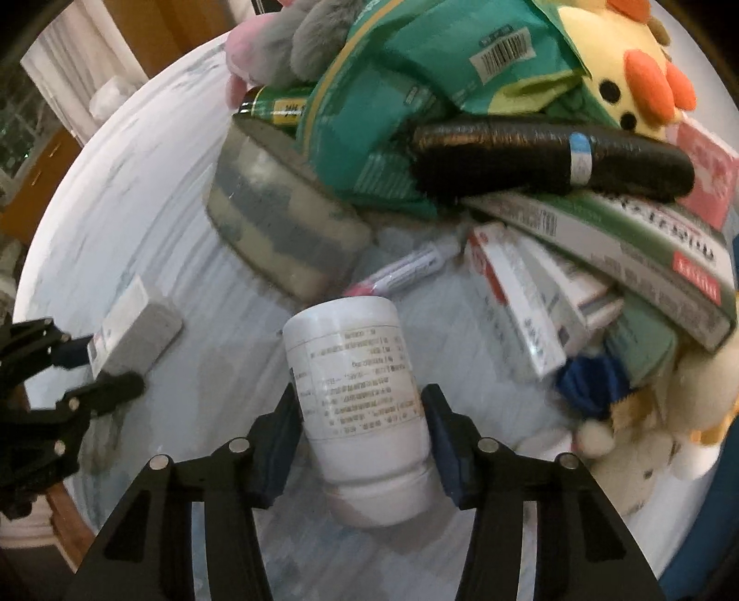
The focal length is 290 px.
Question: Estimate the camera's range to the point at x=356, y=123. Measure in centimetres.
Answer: approx. 8.5 centimetres

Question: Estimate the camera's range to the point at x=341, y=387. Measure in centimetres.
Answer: approx. 8.3 centimetres

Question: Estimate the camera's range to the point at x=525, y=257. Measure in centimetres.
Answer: approx. 9.4 centimetres

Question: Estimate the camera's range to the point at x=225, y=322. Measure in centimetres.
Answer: approx. 12.8 centimetres

